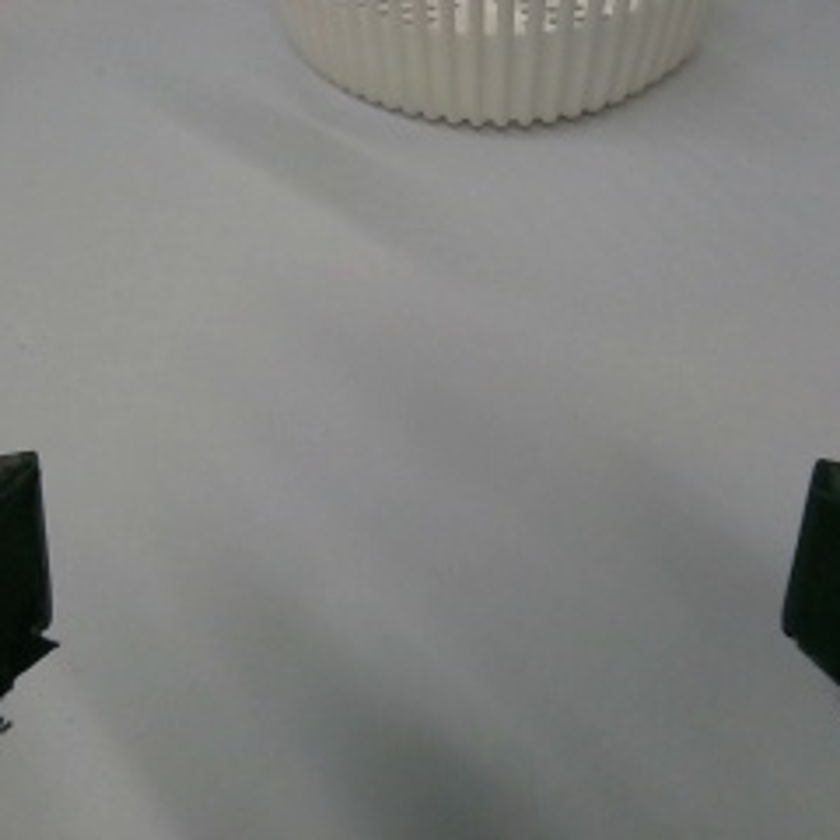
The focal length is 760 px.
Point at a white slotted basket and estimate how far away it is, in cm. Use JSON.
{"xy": [481, 61], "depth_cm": 21.2}
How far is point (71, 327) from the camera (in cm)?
20.7
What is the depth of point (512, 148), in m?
0.224
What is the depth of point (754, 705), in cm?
13.0
